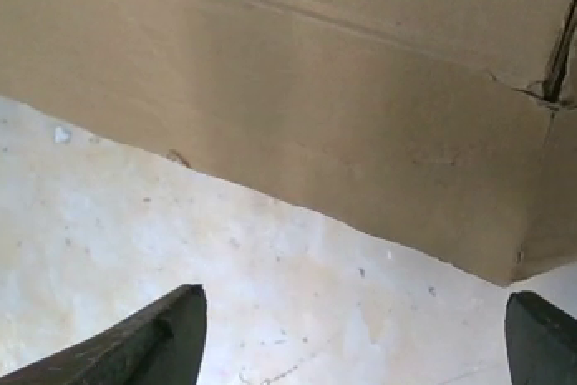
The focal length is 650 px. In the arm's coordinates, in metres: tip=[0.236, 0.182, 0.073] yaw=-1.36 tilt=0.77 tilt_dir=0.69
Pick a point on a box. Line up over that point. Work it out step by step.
Box: pixel (358, 17)
Where the gripper would land: (434, 249)
Gap right in the image ~ 0.007 m, after correcting for the viewing angle (in raw pixels, the point is left of the landing spot)
Gap up in the image ~ 0.063 m
Image right, in the arm's axes = (cos(yaw), sin(yaw)) = (cos(-1.36), sin(-1.36)) = (0.209, -0.978)
Image up, in the arm's axes = (-sin(yaw), cos(yaw)) = (0.978, 0.209)
Move = gap right * image right + gap up * image up = 0.007 * (0.209, -0.978) + 0.063 * (0.978, 0.209) = (0.063, 0.006) m
Target = tip + move = (0.236, 0.182) + (0.063, 0.006) = (0.299, 0.188) m
Distance to move = sqrt(0.063**2 + 0.006**2) = 0.063 m
Lined up before the move (within 0.02 m)? 0.063 >= 0.02, so no
